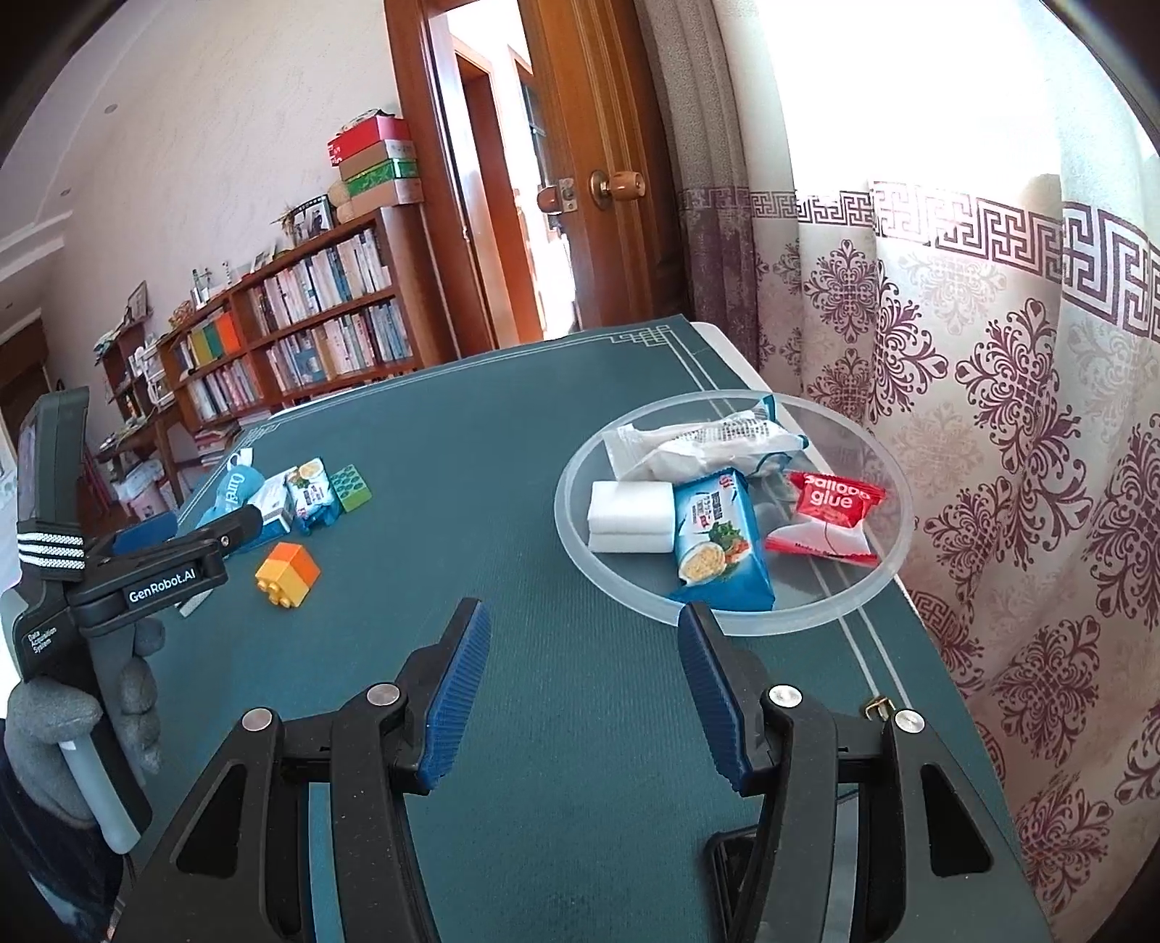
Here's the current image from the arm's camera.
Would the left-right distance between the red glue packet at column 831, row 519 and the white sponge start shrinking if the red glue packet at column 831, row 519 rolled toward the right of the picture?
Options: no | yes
no
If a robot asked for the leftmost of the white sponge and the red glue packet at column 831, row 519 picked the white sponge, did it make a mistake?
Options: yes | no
no
